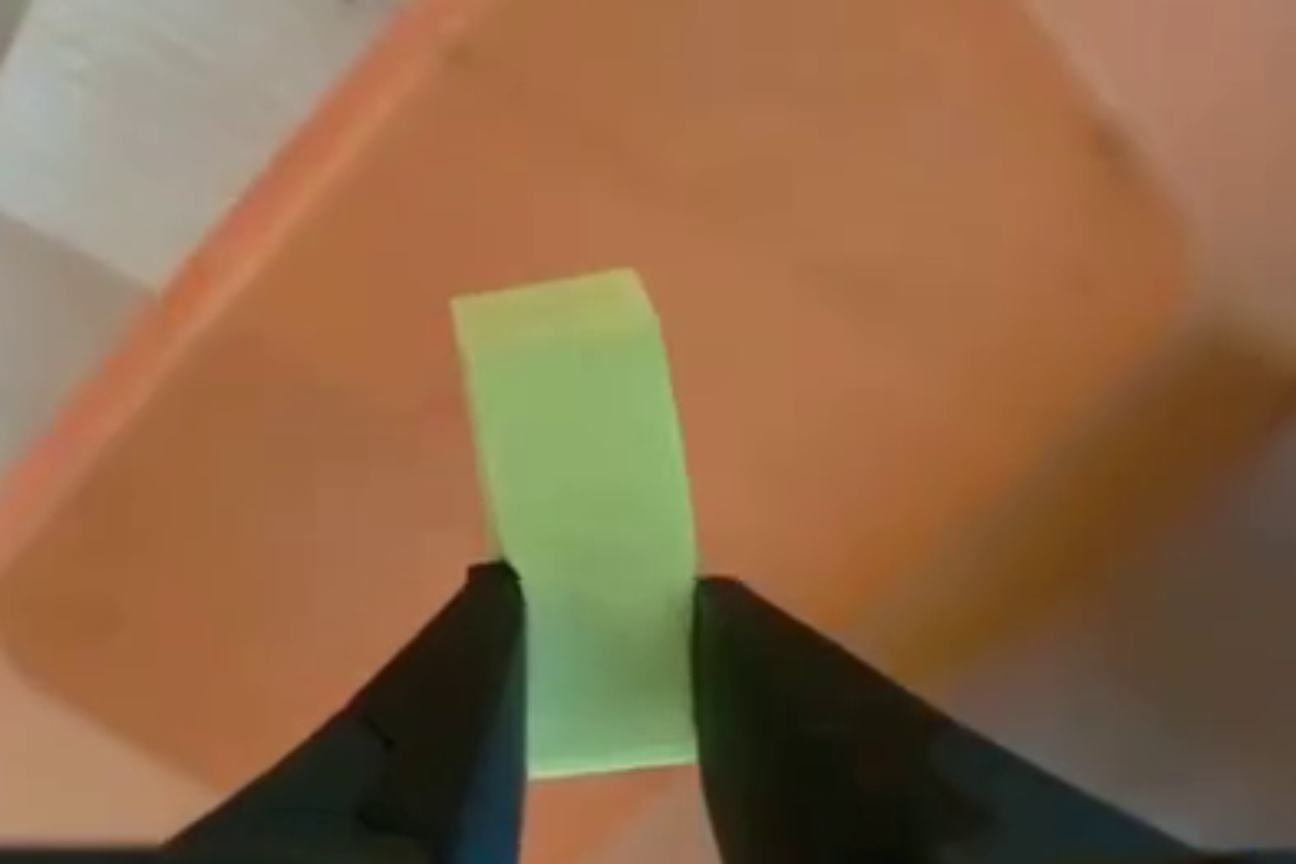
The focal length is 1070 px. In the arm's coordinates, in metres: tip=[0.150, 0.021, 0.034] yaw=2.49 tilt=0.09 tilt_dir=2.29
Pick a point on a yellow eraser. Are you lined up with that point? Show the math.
Yellow eraser: at (572, 436)
Going straight down, the gripper lands at: (628, 607)
Error right in the picture ≈ -0.007 m
Error up in the picture ≈ 0.020 m
Picture right, in the arm's axes = (cos(yaw), sin(yaw)) = (cos(2.49), sin(2.49)) = (-0.795, 0.606)
Picture up, in the arm's axes = (-sin(yaw), cos(yaw)) = (-0.606, -0.795)
Move = error right · picture right + error up · picture up = -0.007 · (-0.795, 0.606) + 0.020 · (-0.606, -0.795) = (-0.007, -0.020) m
New position = tip + move = (0.150, 0.021) + (-0.007, -0.020) = (0.143, 0.001) m
Distance to move = √((-0.007)² + (-0.020)²) = 0.021 m
Lined up (within 0.02 m)? 0.021 ≥ 0.02, so no
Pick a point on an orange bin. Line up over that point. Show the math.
Orange bin: at (859, 272)
Going straight down, the gripper lands at: (628, 607)
Error right in the picture ≈ 0.044 m
Error up in the picture ≈ 0.021 m
Picture right, in the arm's axes = (cos(yaw), sin(yaw)) = (cos(2.49), sin(2.49)) = (-0.795, 0.606)
Picture up, in the arm's axes = (-sin(yaw), cos(yaw)) = (-0.606, -0.795)
Move = error right · picture right + error up · picture up = 0.044 · (-0.795, 0.606) + 0.021 · (-0.606, -0.795) = (-0.048, 0.010) m
New position = tip + move = (0.150, 0.021) + (-0.048, 0.010) = (0.102, 0.031) m
Distance to move = √((-0.048)² + 0.010²) = 0.049 m
Already lined up (within 0.02 m)? 0.049 ≥ 0.02, so no
